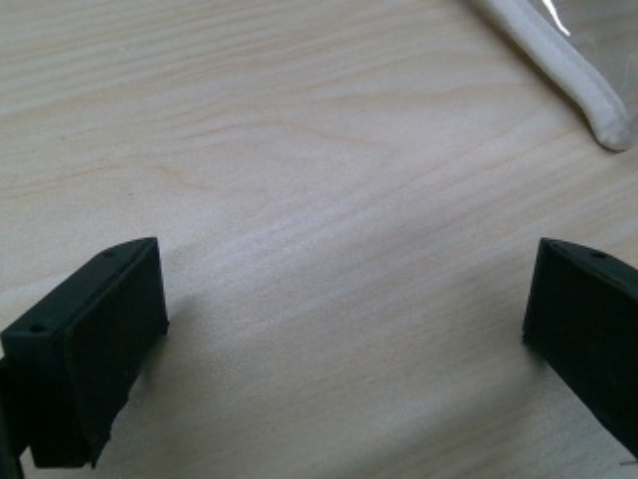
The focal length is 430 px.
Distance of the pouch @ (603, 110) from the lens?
That's 130 millimeters.
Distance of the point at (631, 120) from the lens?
That's 132 millimeters.
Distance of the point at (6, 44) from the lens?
That's 145 millimeters.
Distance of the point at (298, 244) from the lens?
That's 114 millimeters.
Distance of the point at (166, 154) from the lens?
That's 126 millimeters.
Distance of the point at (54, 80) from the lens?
That's 138 millimeters.
